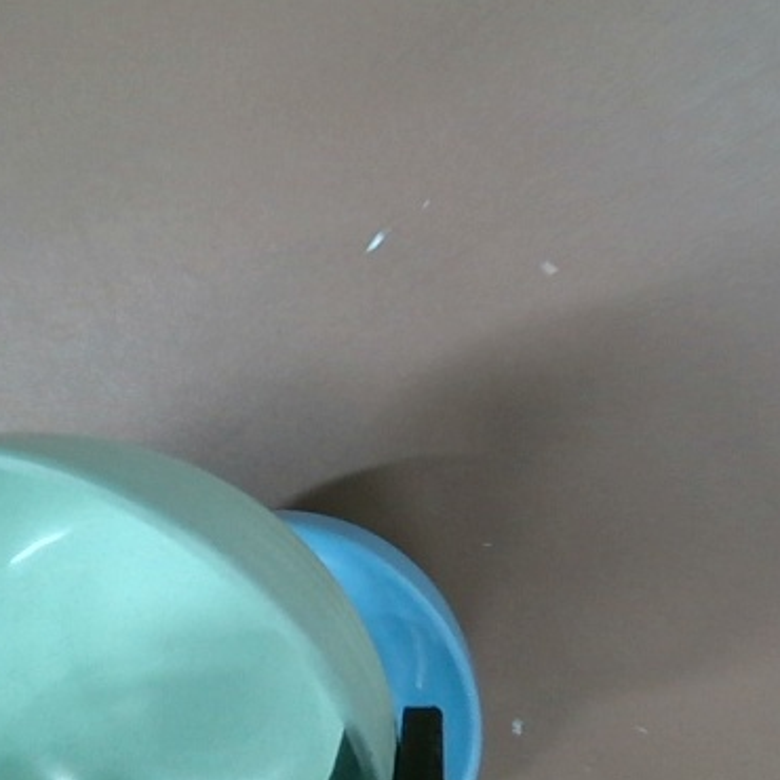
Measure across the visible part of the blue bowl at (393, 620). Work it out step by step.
Physical size ~ 9.3 cm
Opposite edges: (342, 522), (480, 764)
Size in the image = sqrt((480 - 342)**2 + (764 - 522)**2) = 279 px
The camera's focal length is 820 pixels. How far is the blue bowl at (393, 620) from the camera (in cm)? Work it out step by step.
Distance from the camera = focal length * physical size / size in the image = 820 * 9.3 / 279 = 27.3 cm
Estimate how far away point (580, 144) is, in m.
0.255
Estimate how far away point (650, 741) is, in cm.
29.8
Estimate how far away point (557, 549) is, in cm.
28.7
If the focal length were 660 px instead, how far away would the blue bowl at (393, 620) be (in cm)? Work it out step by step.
Distance from the camera = focal length * physical size / size in the image = 660 * 9.3 / 279 = 22.0 cm
